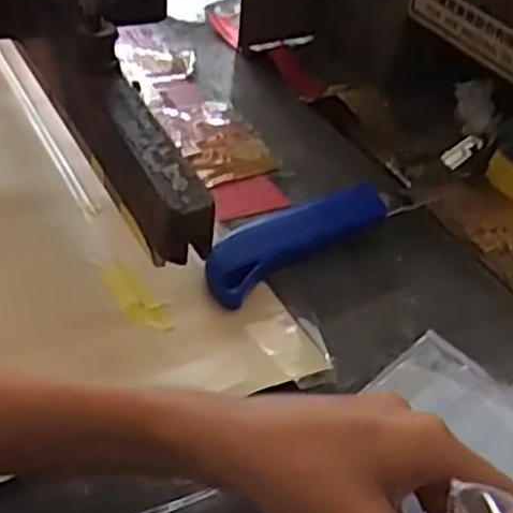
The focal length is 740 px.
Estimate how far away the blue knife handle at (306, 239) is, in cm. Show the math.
Edge pixels: (208, 289), (374, 188)
Physical span ≈ 11.3 cm
Span in the image = √((374 - 208)² + (289 - 188)²) = 194 px
Depth = focal length × physical span / span in the image = 740 × 11.3 / 194 = 43.1 cm
